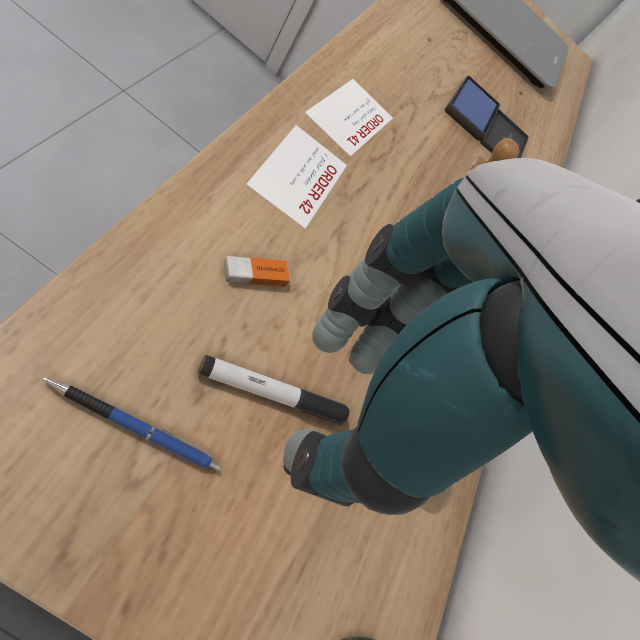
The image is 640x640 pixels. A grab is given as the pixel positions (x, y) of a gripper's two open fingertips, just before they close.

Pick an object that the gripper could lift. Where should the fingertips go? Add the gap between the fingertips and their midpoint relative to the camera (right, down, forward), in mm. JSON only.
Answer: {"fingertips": [[252, 253], [258, 294]], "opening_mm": 45, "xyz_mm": [-61, -44, 490]}

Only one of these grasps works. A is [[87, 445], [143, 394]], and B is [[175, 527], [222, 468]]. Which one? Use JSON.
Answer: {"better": "A", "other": "slips"}

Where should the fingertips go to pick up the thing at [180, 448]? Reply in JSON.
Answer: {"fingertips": [[122, 447], [144, 408]]}

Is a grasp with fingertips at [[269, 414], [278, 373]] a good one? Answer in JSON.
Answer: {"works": true}

